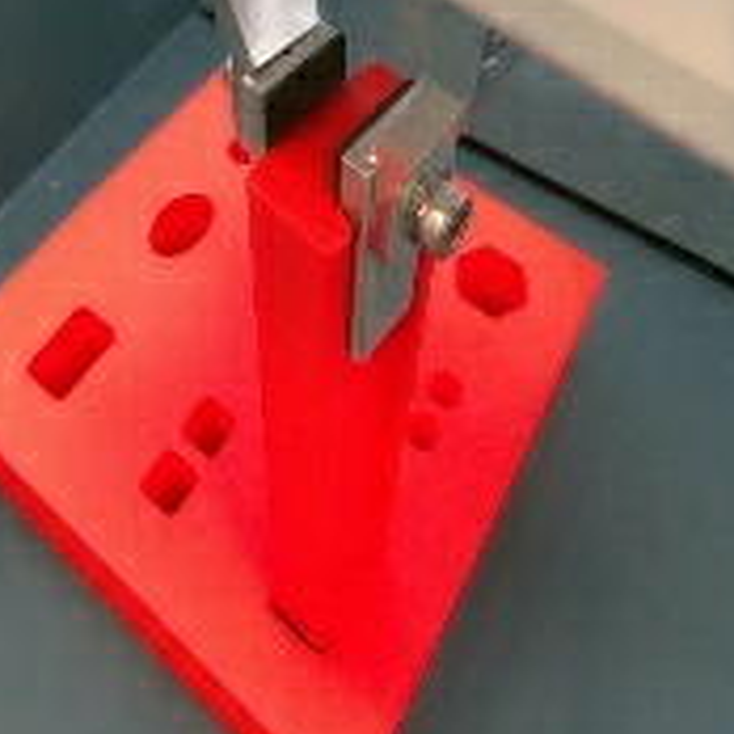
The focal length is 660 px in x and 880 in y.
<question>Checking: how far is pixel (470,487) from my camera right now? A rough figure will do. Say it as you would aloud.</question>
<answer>Twenty-seven centimetres</answer>
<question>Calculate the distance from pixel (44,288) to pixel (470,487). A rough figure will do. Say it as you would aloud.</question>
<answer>Twenty centimetres</answer>
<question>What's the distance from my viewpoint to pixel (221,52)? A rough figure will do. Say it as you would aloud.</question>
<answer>Forty-seven centimetres</answer>
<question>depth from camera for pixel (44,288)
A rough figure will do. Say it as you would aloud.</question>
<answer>Twenty-nine centimetres</answer>
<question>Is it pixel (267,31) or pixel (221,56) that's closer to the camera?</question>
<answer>Pixel (267,31)</answer>
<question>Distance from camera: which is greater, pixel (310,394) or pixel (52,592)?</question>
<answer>Pixel (52,592)</answer>
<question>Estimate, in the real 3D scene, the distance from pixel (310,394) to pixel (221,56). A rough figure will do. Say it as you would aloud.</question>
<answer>Thirty-eight centimetres</answer>
